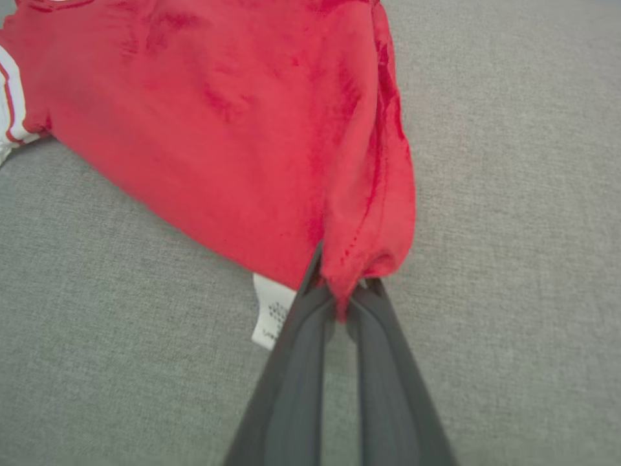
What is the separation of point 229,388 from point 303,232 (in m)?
0.078

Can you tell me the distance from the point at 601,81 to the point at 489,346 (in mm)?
229

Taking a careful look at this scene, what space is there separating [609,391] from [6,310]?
0.292 meters

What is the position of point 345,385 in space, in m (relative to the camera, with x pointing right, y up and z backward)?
(0.015, -0.067, -0.137)

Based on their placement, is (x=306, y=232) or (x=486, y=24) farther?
(x=486, y=24)

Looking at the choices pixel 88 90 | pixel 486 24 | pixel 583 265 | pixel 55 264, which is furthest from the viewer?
pixel 486 24

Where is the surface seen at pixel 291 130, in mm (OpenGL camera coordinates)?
(-11, 61, -189)

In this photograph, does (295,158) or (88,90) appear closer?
(295,158)

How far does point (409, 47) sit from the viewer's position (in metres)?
0.236

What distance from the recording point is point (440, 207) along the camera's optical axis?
169 millimetres

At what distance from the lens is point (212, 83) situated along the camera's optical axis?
8.11 inches

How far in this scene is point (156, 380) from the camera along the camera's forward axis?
14.8cm

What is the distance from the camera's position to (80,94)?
0.675 feet

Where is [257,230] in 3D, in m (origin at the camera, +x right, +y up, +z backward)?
(-0.026, 0.002, -0.163)

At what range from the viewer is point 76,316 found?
6.45 inches

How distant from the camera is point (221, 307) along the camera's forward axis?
158 mm

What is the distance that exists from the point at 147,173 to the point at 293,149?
0.081 metres

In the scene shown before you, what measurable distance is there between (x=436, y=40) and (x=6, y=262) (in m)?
0.320

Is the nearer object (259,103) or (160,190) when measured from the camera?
(160,190)

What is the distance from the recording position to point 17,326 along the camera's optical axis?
164mm

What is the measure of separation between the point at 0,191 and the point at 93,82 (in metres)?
0.086

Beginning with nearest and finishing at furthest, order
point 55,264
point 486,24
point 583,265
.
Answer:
point 583,265, point 55,264, point 486,24

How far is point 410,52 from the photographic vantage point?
0.762 feet
